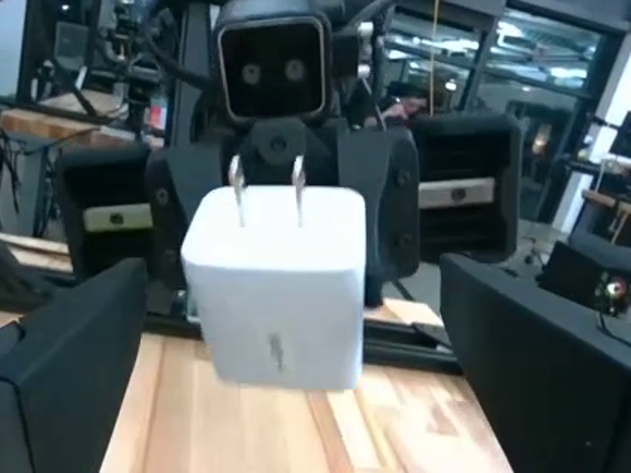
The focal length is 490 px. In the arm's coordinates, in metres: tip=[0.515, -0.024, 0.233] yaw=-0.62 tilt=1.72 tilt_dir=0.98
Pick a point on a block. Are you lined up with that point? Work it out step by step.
Block: at (275, 286)
Spot straight below the gripper: (305, 281)
Offset right in the picture ≈ -0.007 m
Offset up in the picture ≈ -0.009 m
Picture right, in the arm's axes = (cos(yaw), sin(yaw)) = (cos(-0.62), sin(-0.62)) = (0.814, -0.581)
Picture up, in the arm's axes = (-sin(yaw), cos(yaw)) = (0.581, 0.814)
Move = offset right × picture right + offset up × picture up = -0.007 × (0.814, -0.581) + (-0.009) × (0.581, 0.814) = (-0.011, -0.003) m
Target = tip + move = (0.515, -0.024) + (-0.011, -0.003) = (0.504, -0.027) m
Distance to move = √((-0.011)² + (-0.003)²) = 0.011 m
Lined up (within 0.02 m)? 0.011 < 0.02, so yes
